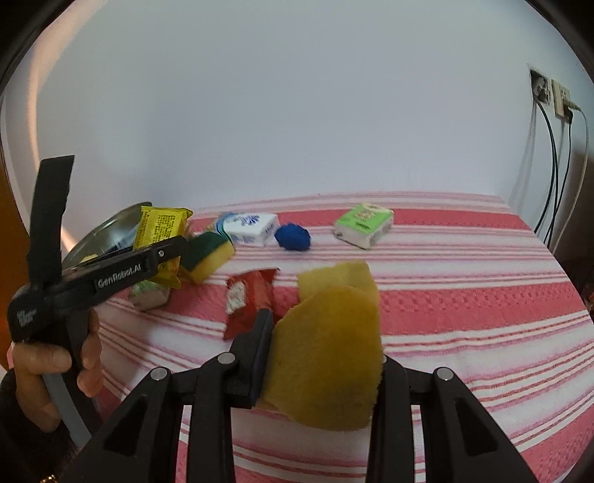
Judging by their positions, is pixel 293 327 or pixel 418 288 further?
pixel 418 288

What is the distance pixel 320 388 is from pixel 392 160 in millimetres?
389

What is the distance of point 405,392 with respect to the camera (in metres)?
0.061

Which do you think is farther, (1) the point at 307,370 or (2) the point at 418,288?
(2) the point at 418,288

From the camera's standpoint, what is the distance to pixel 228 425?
2.18 inches

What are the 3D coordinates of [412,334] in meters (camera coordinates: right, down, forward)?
(0.098, 0.067, 0.171)

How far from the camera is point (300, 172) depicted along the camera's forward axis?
407 mm

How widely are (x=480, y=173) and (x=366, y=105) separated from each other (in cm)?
26.7

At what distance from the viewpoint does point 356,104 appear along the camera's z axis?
30.0cm

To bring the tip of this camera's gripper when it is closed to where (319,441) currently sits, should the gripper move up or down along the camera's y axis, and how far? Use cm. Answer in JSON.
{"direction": "down", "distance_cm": 8.9}

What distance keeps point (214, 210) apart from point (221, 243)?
205mm

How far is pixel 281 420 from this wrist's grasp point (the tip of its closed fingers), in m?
0.083

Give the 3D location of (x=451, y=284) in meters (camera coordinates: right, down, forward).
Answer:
(0.162, 0.029, 0.202)

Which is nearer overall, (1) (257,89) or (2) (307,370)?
(2) (307,370)

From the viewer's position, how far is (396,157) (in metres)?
0.348

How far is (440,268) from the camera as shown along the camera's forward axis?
22.3 cm

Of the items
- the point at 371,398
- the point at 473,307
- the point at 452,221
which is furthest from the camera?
the point at 452,221

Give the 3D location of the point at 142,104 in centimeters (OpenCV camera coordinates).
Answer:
(-31.9, -31.0, 30.5)

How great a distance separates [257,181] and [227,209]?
88 mm

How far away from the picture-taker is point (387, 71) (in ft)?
0.817

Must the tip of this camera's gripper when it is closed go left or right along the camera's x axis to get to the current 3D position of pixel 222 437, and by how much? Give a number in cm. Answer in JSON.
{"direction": "left", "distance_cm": 2.3}

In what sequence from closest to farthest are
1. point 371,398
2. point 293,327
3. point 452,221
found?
point 371,398 → point 293,327 → point 452,221

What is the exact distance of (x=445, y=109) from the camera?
0.267 meters

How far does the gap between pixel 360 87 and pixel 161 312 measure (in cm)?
43.2

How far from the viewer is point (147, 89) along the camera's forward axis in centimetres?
28.4

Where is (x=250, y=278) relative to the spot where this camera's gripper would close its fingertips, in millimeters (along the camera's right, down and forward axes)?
(-47, -16, 85)

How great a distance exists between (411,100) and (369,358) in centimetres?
38.9
